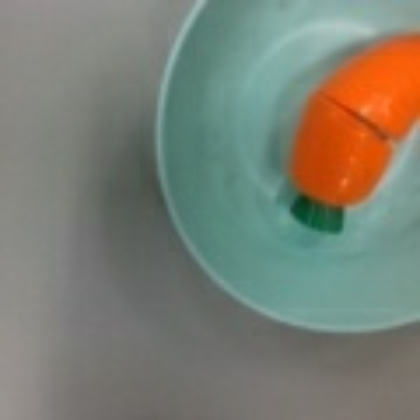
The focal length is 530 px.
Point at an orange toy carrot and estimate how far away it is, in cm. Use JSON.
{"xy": [344, 145], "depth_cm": 17.8}
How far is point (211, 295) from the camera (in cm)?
23.1
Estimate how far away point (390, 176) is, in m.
0.22
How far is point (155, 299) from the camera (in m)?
0.23
